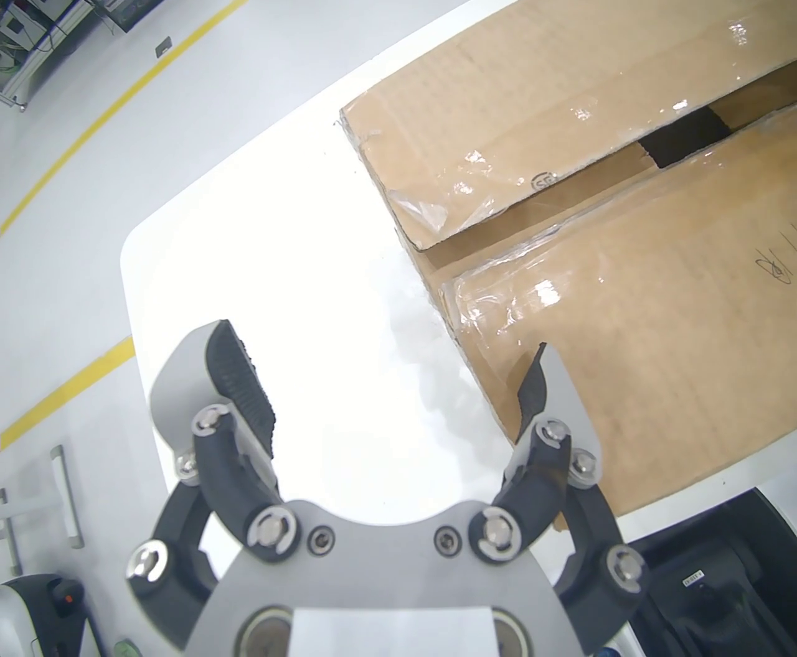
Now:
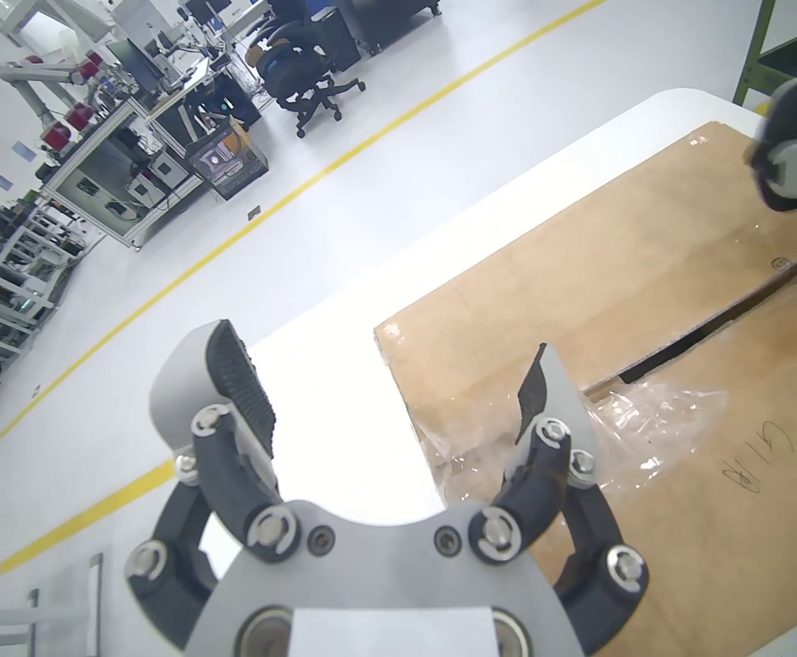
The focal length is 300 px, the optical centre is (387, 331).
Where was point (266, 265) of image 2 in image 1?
[187, 117]
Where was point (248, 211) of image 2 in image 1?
[155, 45]
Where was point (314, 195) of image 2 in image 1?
[242, 19]
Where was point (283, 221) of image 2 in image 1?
[203, 56]
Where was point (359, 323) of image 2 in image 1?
[312, 154]
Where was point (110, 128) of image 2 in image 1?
out of view
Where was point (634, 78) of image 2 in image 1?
out of view
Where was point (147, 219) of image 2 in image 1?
[28, 66]
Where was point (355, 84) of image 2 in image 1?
out of view
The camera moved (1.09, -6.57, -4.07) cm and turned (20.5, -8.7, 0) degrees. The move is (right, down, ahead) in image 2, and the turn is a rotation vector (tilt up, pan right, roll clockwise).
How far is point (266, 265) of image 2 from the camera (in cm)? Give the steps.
Match in image 1: (187, 117)
Lens distortion: too large to triangulate
Depth ≈ 178.9 cm
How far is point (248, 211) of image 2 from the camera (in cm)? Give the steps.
Match in image 1: (155, 45)
Lens distortion: too large to triangulate
Depth ≈ 222.6 cm
